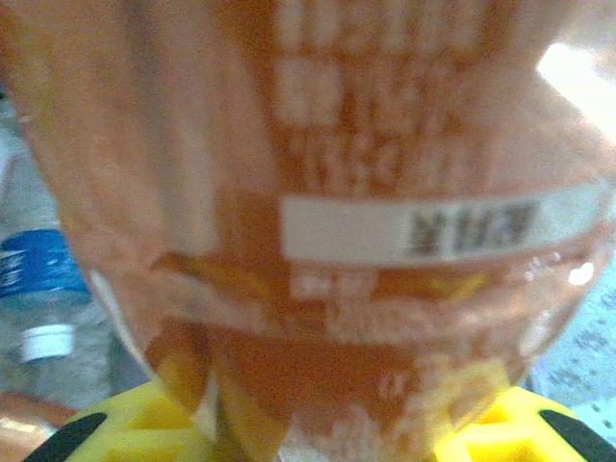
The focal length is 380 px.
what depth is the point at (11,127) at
33.8 centimeters, roughly.

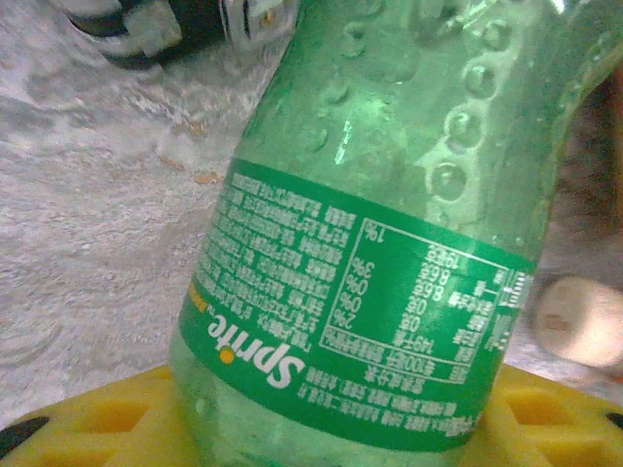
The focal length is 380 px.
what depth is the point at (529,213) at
6.1 centimeters, roughly.

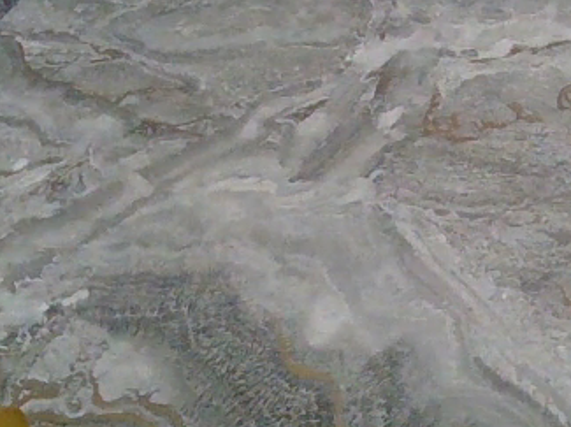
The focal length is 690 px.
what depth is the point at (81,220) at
22.1 centimeters, roughly.

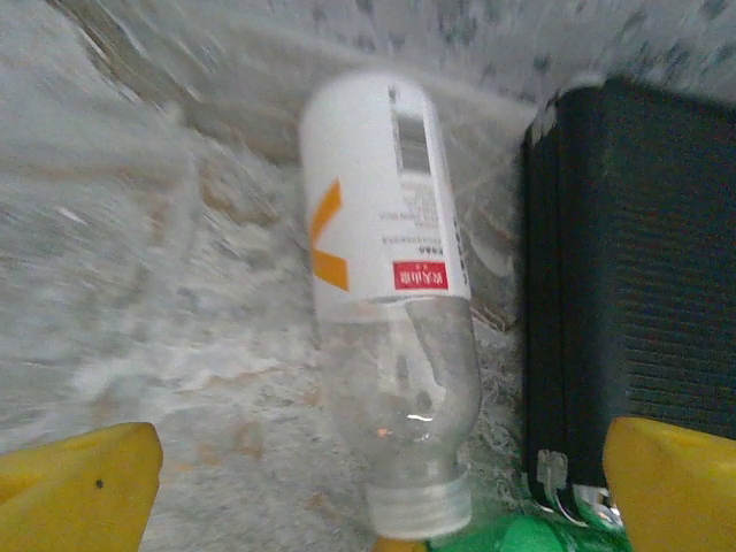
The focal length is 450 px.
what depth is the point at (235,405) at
20.4 centimeters, roughly.

